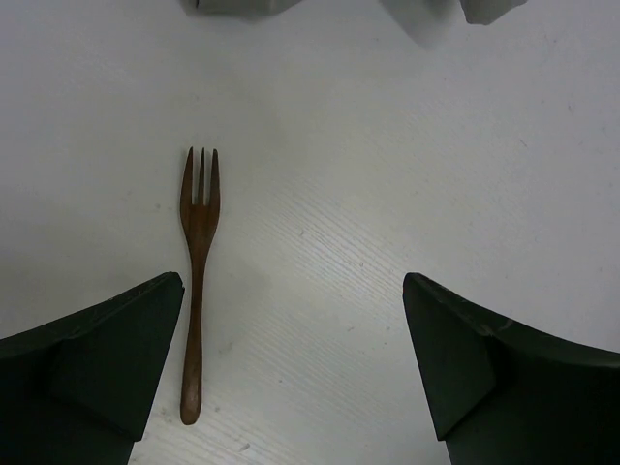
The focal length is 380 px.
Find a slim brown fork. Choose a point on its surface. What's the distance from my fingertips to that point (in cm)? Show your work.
Where the fingertips would meet: pixel (297, 279), depth ~ 14.9 cm
Slim brown fork: pixel (198, 281), depth ~ 22.6 cm
Forward = object depth - fingertip depth = 22.6 - 14.9 = 7.7 cm
Right of the fingertips ~ -6.3 cm
Down from the fingertips ~ 1.0 cm
Straight-line distance = sqrt(forward**2 + right**2 + down**2) = sqrt(7.7**2 + (-6.3)**2 + 1.0**2) = 10.0 cm
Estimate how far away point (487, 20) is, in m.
0.26
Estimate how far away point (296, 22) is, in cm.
25.5
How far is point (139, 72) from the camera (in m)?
0.22
